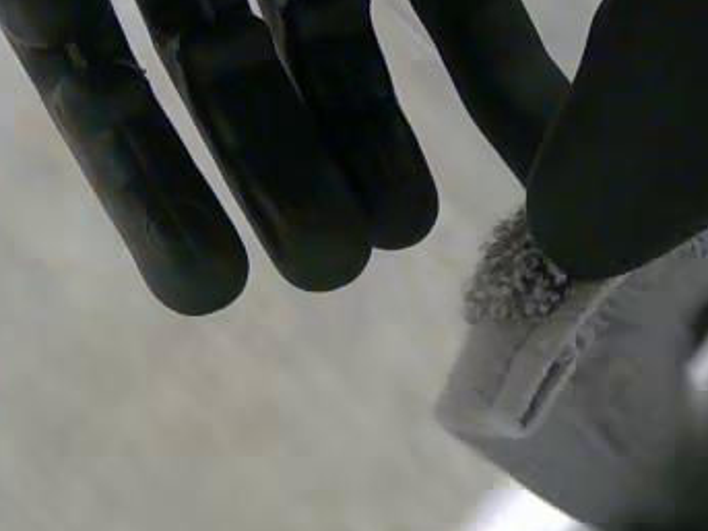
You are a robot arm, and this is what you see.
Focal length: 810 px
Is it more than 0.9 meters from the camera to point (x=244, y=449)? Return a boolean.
false
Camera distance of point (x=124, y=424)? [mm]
approximately 579 millimeters
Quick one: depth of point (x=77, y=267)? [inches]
approximately 22.8 inches
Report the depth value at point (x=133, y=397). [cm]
approximately 57.9 centimeters
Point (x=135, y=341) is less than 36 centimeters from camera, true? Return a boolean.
false
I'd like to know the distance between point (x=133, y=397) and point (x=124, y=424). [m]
approximately 0.020 meters
